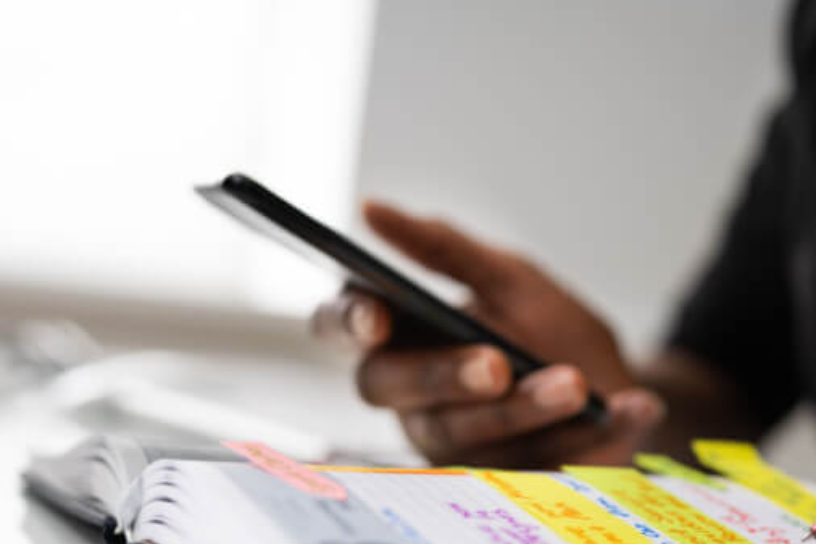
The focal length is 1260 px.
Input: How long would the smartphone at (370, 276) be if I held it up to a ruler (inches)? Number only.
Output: 5.4
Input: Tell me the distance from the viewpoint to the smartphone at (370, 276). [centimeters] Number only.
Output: 37.8
